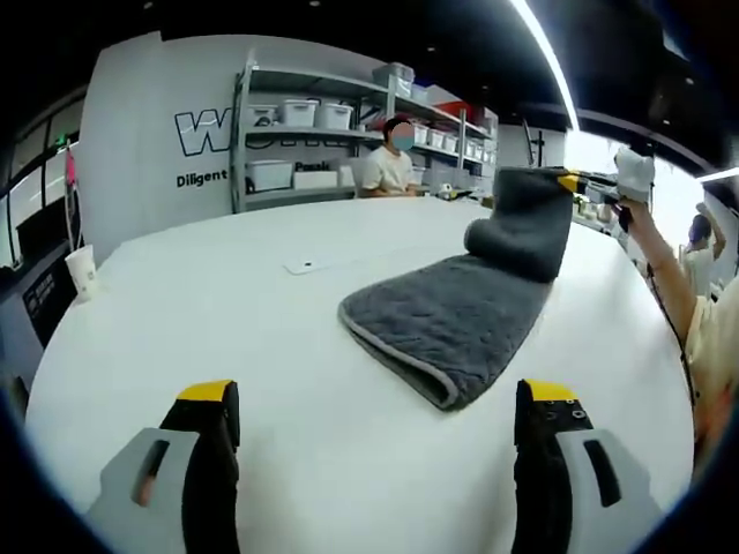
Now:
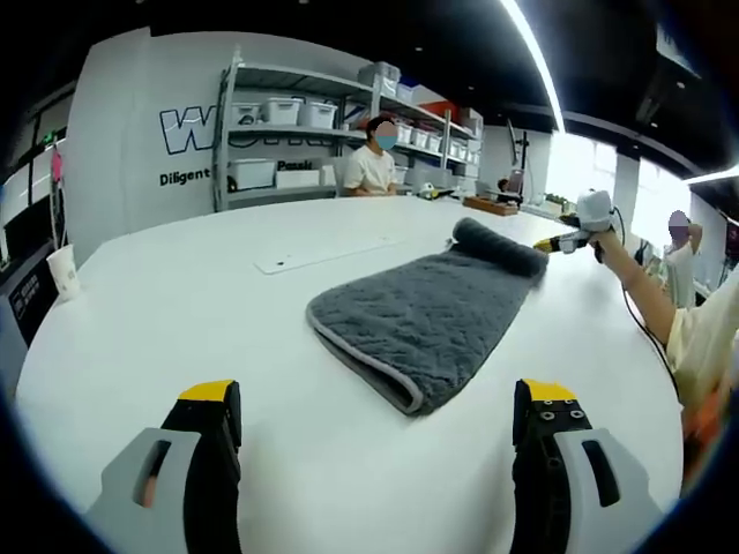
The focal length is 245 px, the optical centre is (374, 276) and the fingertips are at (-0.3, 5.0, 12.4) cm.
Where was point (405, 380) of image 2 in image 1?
[442, 376]
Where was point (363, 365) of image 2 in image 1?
[398, 362]
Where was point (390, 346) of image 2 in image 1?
[424, 344]
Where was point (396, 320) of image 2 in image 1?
[428, 319]
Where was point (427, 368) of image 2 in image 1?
[459, 365]
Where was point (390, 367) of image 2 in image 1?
[426, 364]
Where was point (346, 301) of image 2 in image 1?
[379, 301]
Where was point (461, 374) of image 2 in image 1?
[491, 371]
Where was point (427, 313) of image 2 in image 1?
[457, 312]
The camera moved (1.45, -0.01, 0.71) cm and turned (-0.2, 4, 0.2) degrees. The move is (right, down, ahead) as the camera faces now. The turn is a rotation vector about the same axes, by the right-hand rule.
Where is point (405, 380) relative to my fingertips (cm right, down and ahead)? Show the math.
Match in image 1: (442, 376)
Lens distortion: too large to triangulate
Depth ≈ 14.7 cm
Right of the camera ≈ 2.0 cm
Down from the camera ≈ 6.7 cm
Offset = (right, down, depth) − fingertips = (2.0, 6.7, 14.7) − (-0.3, 5.0, 12.4) = (2.3, 1.7, 2.3) cm
Would closing now pinch that exact spot? no
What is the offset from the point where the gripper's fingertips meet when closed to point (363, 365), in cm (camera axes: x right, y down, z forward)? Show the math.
Match in image 1: (398, 362)
Lens distortion: too large to triangulate
Depth ≈ 17.7 cm
Right of the camera ≈ -0.8 cm
Down from the camera ≈ 6.7 cm
Offset = (right, down, depth) − fingertips = (-0.8, 6.7, 17.7) − (-0.3, 5.0, 12.4) = (-0.5, 1.7, 5.3) cm
Would closing now pinch that exact spot? no
